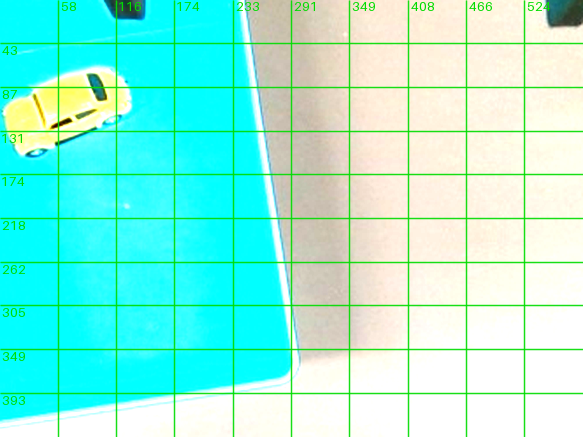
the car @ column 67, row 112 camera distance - 54.4 cm
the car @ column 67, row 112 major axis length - 10.6 cm
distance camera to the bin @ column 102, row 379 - 55.0 cm
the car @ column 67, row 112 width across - 4.9 cm
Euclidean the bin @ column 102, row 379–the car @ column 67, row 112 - 21.7 cm
